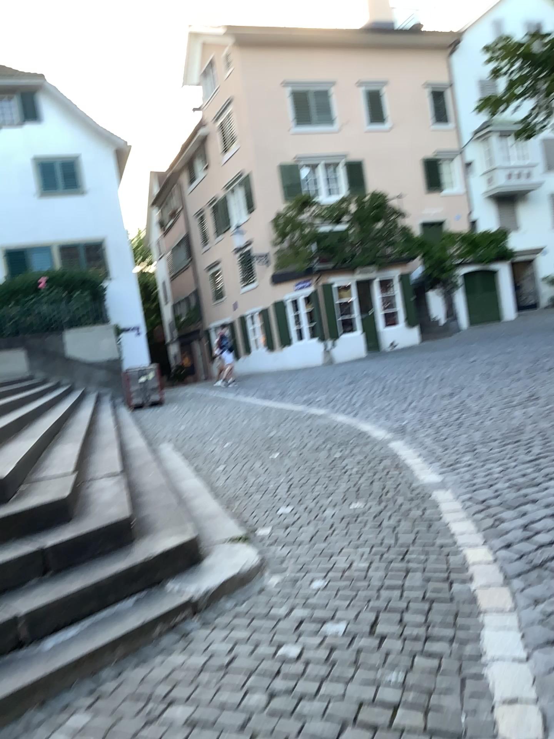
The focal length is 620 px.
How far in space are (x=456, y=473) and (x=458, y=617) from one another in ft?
7.26

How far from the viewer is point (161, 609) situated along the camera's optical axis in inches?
111

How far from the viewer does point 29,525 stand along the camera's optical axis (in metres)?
3.36

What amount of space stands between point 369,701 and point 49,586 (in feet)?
5.24

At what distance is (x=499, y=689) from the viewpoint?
6.82 ft

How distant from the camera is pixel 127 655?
2.60 metres

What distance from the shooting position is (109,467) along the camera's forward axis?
483cm

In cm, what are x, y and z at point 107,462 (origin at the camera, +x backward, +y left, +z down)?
(-498, 136, 81)

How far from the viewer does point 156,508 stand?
4191 millimetres

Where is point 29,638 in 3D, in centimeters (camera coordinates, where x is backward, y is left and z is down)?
(-264, 105, 118)

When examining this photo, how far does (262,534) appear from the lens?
395 centimetres

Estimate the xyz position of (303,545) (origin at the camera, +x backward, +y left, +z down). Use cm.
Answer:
(-367, -16, 110)

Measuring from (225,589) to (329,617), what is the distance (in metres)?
0.63

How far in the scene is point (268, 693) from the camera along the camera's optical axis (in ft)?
7.25

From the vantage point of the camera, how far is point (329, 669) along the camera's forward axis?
231 centimetres

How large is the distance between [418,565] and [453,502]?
3.38 feet
